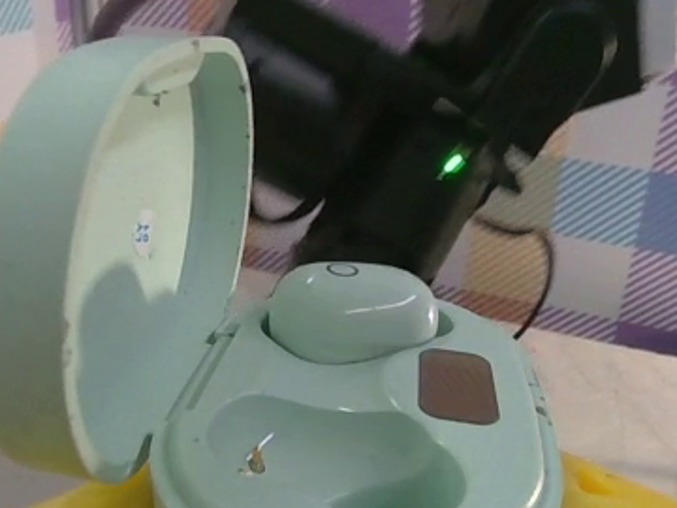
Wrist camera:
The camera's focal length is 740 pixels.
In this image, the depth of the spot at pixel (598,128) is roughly 74 cm.
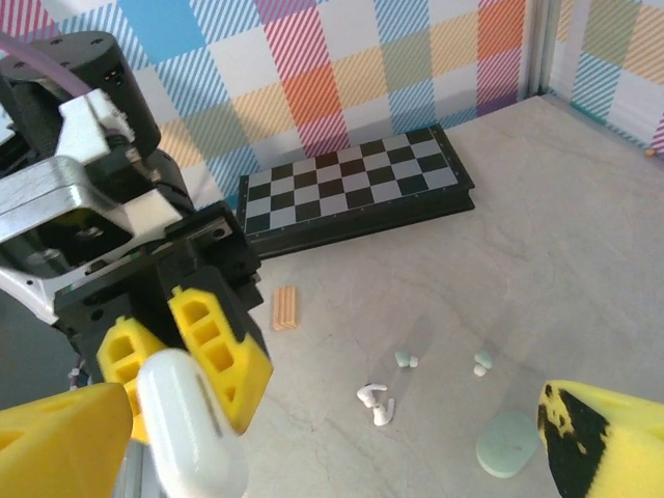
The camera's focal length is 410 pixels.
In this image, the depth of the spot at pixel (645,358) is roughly 40 cm.
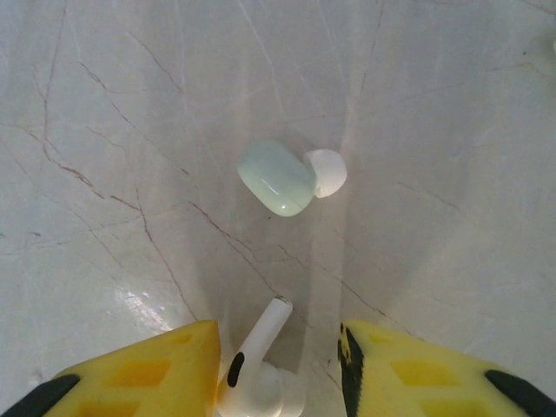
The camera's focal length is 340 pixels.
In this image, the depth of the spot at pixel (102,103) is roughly 10 cm.
